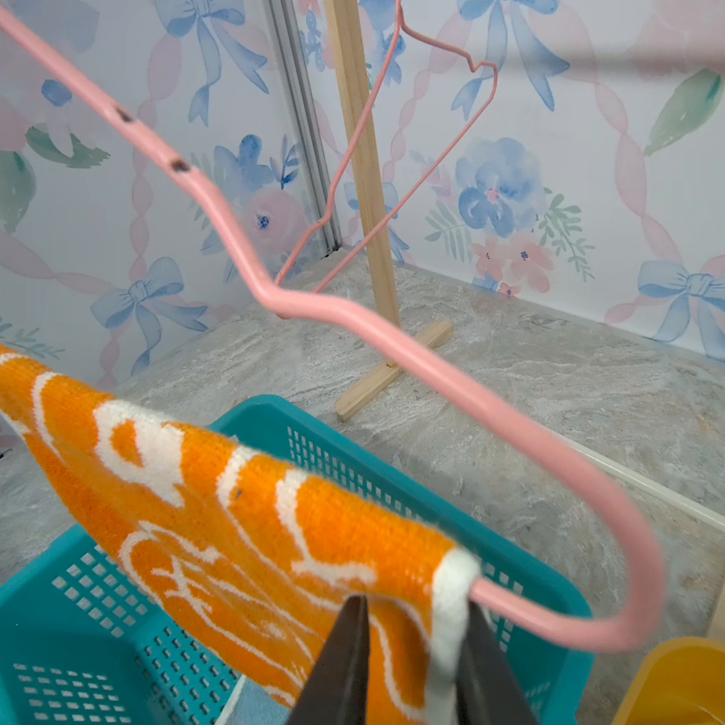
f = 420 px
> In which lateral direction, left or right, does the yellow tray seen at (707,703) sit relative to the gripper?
right
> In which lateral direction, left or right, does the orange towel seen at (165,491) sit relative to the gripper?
left
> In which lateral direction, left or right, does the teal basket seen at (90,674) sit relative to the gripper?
left
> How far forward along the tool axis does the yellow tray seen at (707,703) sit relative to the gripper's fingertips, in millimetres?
110 millimetres
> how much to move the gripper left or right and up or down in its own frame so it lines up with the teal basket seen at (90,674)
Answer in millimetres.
259 millimetres left and 251 millimetres down
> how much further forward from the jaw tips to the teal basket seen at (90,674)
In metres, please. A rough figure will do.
0.13 metres
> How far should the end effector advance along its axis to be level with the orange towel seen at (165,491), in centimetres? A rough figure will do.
4 centimetres
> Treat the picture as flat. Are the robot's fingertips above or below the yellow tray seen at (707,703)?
above
